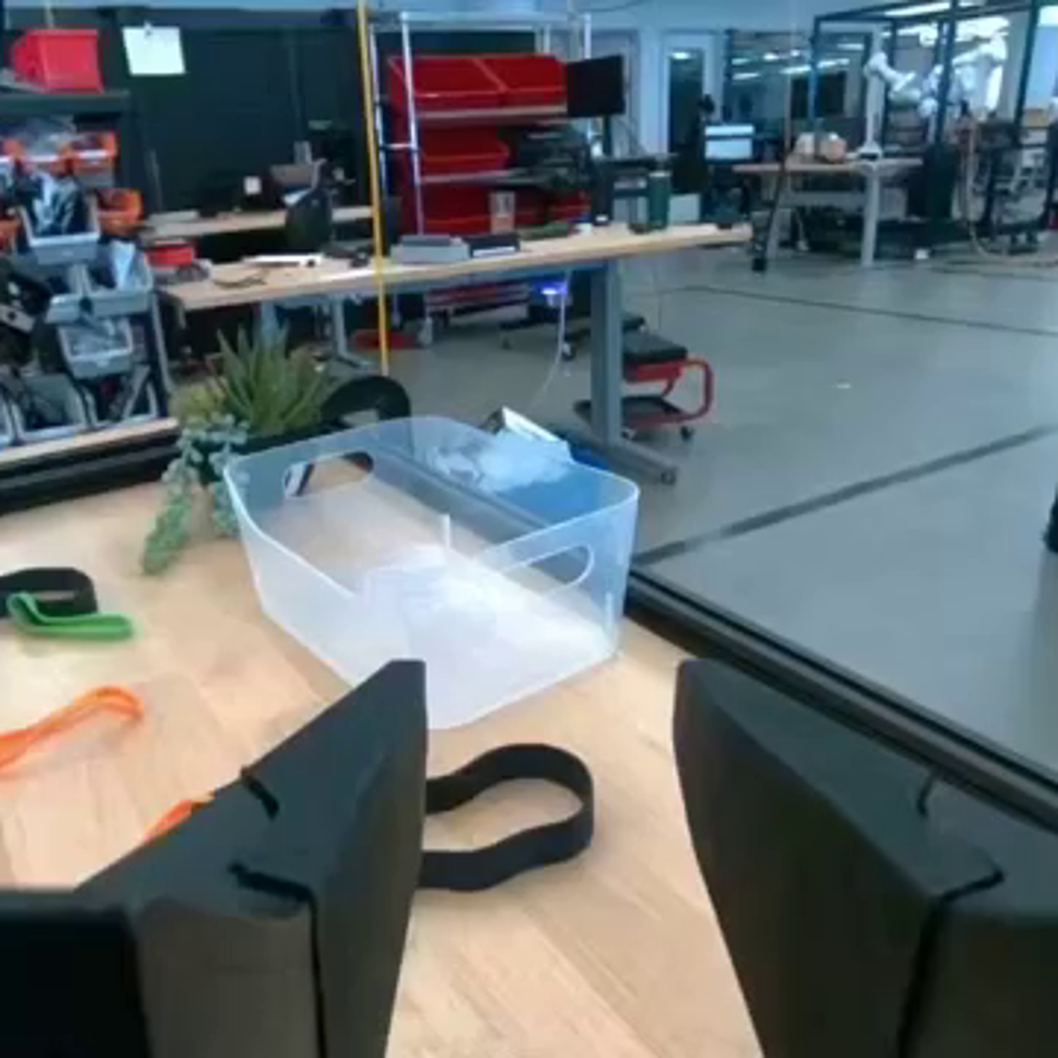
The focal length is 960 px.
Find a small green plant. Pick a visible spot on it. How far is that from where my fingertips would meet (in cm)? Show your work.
Where the fingertips would meet: at (548, 696), depth ≈ 10.9 cm
Small green plant: at (263, 392), depth ≈ 62.8 cm
Forward = object depth - fingertip depth = 62.8 - 10.9 = 51.9 cm
Right of the fingertips ≈ -13.7 cm
Down from the fingertips ≈ -11.2 cm
Total distance = √(forward² + right² + down²) = √(51.9² + (-13.7)² + (-11.2)²) = 54.8 cm
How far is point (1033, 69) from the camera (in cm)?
452.0
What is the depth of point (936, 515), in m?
2.63
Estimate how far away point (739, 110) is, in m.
4.86
